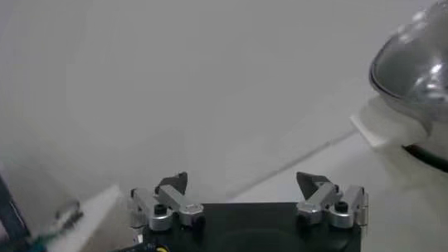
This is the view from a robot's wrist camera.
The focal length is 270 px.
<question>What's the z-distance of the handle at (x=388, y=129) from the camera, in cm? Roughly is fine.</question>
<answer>About 25 cm.</answer>
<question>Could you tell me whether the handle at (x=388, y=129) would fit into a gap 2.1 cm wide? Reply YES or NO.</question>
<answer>NO.</answer>
